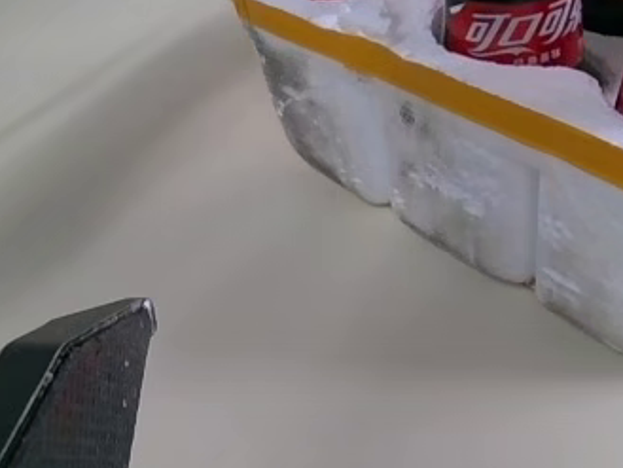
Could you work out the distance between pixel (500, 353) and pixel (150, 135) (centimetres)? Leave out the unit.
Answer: 25.3
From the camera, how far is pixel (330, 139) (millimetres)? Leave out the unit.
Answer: 351
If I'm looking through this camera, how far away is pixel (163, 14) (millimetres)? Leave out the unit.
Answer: 552
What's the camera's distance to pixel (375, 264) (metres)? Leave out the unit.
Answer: 0.341
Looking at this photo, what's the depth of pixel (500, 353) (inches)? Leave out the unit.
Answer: 11.6
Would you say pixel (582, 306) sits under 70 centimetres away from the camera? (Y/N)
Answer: Y
